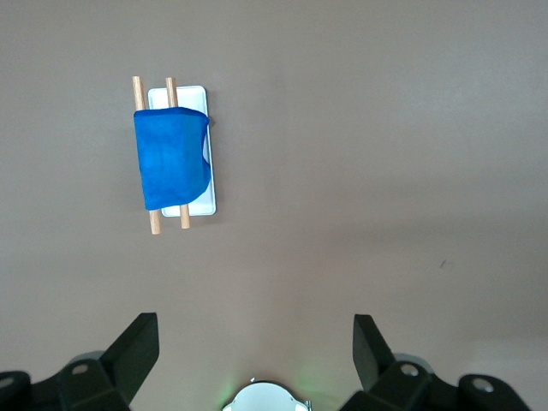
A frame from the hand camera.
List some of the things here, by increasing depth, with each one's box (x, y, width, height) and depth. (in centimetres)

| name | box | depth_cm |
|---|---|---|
| wooden stick | [133, 76, 28, 159] | 49.9 |
| wooden stick | [166, 77, 24, 152] | 51.0 |
| blue cloth | [134, 107, 77, 104] | 52.2 |
| white tray | [148, 86, 68, 131] | 61.3 |

